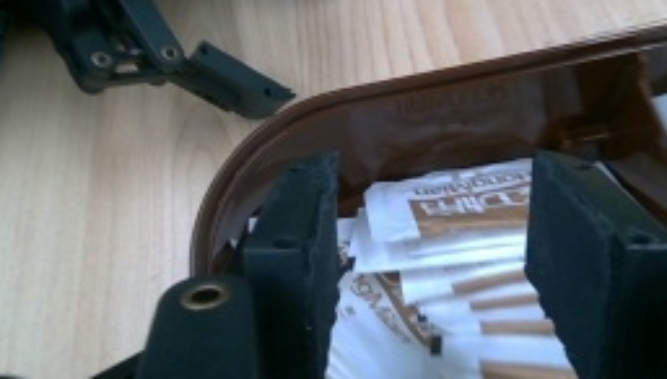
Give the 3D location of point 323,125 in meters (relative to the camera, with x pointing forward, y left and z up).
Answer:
(0.161, 0.003, 0.018)

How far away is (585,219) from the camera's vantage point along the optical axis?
0.250ft

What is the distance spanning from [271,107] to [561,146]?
0.104m

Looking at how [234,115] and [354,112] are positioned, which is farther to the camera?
[234,115]

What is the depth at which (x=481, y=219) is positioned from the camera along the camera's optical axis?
160 mm

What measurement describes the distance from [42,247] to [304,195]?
176 mm

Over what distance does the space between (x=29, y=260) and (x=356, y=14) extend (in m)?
0.165

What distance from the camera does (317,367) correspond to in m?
0.077

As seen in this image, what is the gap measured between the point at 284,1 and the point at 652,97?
0.559 feet

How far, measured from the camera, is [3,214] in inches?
9.32

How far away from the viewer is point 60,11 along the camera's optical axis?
183 mm

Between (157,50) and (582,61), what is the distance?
13.4 centimetres

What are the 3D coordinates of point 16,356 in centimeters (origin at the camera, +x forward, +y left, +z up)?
(21.0, 10.9, -5.8)

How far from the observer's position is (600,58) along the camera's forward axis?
147mm

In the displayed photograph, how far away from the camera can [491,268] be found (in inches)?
5.90

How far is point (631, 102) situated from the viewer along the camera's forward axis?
0.156 meters

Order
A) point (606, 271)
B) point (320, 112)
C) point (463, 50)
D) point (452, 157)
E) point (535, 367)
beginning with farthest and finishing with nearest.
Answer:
point (463, 50), point (452, 157), point (320, 112), point (535, 367), point (606, 271)

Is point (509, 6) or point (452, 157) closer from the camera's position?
point (452, 157)

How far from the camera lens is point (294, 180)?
0.092 m

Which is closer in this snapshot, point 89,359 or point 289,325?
point 289,325

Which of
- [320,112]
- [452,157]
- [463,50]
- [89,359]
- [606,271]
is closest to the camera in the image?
[606,271]

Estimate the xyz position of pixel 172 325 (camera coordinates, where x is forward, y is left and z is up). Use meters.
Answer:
(0.065, 0.018, -0.015)

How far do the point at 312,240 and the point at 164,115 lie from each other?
0.184 m
